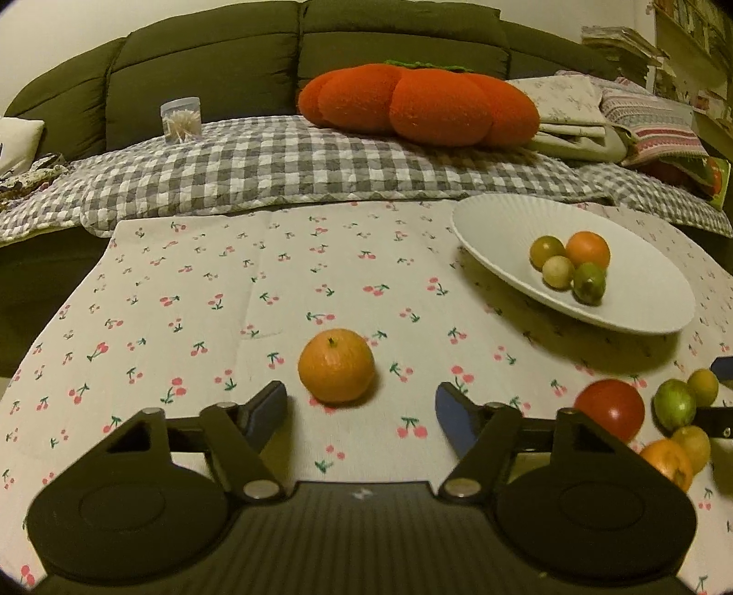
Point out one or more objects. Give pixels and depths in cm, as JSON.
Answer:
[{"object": "grey gingham quilt", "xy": [293, 168], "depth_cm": 35.2}, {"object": "plush orange pumpkin-shaped cushion", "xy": [420, 102], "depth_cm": 34.2}, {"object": "white plate", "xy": [652, 293], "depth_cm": 20.3}, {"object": "lone mandarin", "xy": [335, 365], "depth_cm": 14.7}, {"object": "dark green sofa", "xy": [204, 68], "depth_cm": 67.4}]

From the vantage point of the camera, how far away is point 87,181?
0.348 meters

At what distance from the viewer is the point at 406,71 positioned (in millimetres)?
378

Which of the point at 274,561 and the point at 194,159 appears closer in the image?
the point at 274,561

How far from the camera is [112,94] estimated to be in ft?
2.137

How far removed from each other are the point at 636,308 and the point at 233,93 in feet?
2.980

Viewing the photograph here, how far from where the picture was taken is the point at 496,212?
0.286 meters

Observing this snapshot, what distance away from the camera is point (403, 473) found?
12.7 centimetres

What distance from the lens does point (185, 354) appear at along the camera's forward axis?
17.7cm

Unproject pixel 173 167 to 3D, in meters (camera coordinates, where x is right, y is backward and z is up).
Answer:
(-0.227, -0.338, 0.156)

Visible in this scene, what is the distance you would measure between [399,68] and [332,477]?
471mm

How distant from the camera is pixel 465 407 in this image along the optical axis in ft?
0.354

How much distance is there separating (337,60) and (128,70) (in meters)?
0.616

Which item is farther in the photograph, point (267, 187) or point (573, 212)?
point (267, 187)

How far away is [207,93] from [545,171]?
796 millimetres

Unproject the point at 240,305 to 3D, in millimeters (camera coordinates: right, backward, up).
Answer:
(-84, -218, -5)

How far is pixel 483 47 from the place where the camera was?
0.725 m
